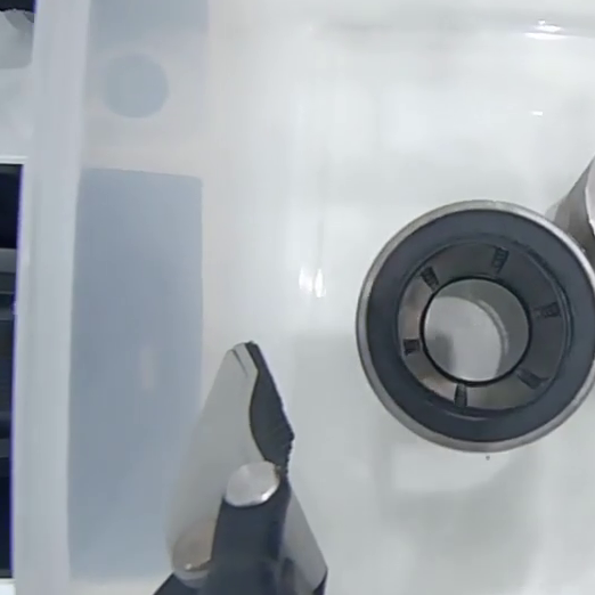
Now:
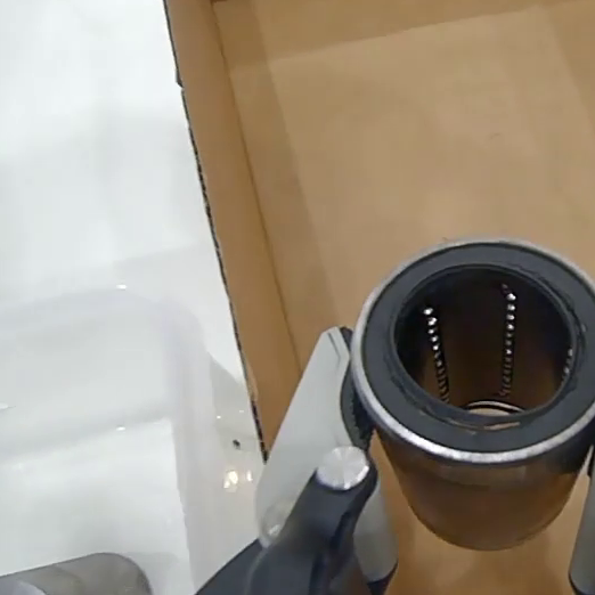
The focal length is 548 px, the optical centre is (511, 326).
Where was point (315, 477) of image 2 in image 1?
on the gripper
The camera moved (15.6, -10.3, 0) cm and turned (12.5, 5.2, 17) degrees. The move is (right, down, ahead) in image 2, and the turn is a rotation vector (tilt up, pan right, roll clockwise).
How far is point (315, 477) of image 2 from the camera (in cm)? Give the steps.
Match in image 1: it moves with the camera, so can't triangulate
Depth by eye: about 8.6 cm
